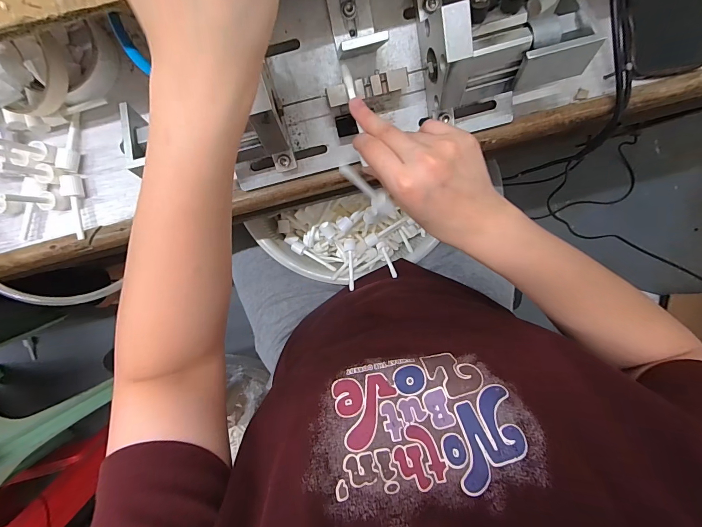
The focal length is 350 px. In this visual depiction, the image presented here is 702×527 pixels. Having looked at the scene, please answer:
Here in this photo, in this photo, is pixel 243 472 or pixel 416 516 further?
pixel 243 472

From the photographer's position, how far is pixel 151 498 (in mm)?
182

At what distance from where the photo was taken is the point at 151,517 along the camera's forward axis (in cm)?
17.7

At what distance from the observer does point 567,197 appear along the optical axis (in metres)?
1.096

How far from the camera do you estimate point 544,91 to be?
359 mm

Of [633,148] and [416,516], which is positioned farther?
[633,148]

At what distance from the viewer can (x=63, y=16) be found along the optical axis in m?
0.226

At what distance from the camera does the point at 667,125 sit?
1105mm

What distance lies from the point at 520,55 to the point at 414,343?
24.8 centimetres

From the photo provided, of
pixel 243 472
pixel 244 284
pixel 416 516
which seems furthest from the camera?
pixel 244 284

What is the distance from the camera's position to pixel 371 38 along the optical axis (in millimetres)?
257

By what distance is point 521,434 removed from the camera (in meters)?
0.198

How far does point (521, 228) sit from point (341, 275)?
309 millimetres

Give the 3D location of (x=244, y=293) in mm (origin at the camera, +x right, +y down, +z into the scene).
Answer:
(-179, 50, 586)

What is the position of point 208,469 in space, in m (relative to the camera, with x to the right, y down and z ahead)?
(-0.084, 0.122, 0.206)

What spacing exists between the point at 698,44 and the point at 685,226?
1.131 metres

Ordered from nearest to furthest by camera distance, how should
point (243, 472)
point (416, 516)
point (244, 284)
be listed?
point (416, 516) < point (243, 472) < point (244, 284)

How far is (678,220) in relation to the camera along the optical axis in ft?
3.814

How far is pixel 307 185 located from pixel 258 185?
0.049m

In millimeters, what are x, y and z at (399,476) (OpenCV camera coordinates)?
(28, 123, 201)

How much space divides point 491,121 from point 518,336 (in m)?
0.210

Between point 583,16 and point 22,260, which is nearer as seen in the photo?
point 583,16

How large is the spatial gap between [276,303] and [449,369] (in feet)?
1.126
